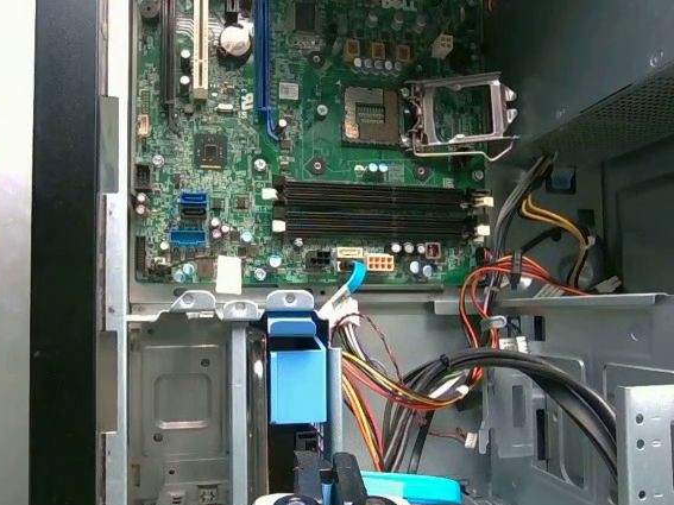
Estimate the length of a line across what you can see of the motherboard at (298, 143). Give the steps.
Actual span ~ 23.2 cm
Edge pixels: (134, 143), (479, 143)
Span in the image = 479 - 134 = 345 px
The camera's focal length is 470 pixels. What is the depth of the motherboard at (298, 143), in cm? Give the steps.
Distance = focal length * actual span / span in the image = 470 * 23.2 / 345 = 31.6 cm
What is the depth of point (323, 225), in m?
0.313
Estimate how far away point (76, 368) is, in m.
0.141
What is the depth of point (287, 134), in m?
0.318
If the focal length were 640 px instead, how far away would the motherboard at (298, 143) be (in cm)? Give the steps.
Distance = focal length * actual span / span in the image = 640 * 23.2 / 345 = 43.0 cm
